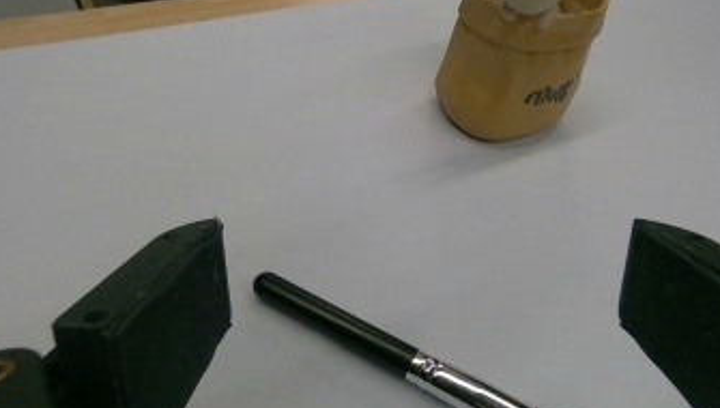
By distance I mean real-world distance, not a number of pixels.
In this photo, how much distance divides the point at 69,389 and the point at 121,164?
0.22 m

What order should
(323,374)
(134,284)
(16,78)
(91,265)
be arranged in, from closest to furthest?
1. (134,284)
2. (323,374)
3. (91,265)
4. (16,78)

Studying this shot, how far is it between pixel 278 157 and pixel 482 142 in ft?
0.40

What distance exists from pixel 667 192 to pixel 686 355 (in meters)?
0.22

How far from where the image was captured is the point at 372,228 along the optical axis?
9.02 inches

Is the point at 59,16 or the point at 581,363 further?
the point at 59,16

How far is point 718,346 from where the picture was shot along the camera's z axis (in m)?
0.07

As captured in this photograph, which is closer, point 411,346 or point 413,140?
point 411,346

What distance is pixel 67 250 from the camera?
0.703 ft

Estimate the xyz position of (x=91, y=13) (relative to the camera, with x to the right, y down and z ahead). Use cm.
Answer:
(-22.9, -16.3, 40.8)

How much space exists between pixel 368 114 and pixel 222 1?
0.771 ft

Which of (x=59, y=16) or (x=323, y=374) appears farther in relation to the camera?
(x=59, y=16)

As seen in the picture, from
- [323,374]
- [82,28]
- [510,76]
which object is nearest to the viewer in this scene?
[323,374]

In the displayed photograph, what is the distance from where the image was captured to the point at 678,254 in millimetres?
79

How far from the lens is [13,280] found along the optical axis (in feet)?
0.66

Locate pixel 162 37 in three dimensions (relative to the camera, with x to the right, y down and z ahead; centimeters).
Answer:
(-14.5, -12.2, 34.9)

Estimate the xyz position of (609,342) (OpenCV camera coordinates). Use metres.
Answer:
(0.105, 0.058, 0.190)

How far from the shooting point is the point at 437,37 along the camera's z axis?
36.6cm

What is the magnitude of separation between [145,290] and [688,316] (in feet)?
0.29

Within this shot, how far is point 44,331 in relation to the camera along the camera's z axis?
18.6 cm

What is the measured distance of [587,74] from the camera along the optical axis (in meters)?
0.34

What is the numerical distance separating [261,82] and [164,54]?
0.08 m

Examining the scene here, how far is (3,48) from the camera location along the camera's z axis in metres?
0.36
